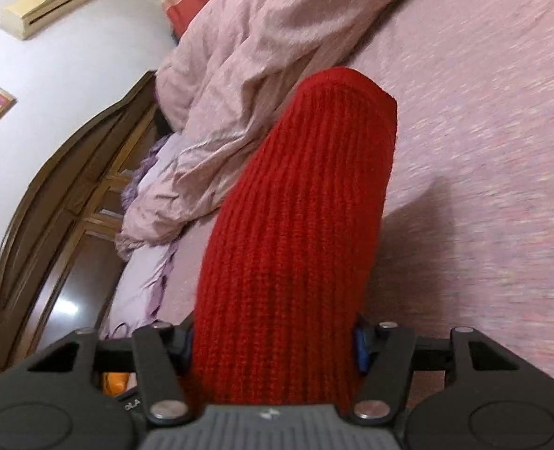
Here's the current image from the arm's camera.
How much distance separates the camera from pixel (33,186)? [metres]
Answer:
1.291 metres
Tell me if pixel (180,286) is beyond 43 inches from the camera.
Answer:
nope
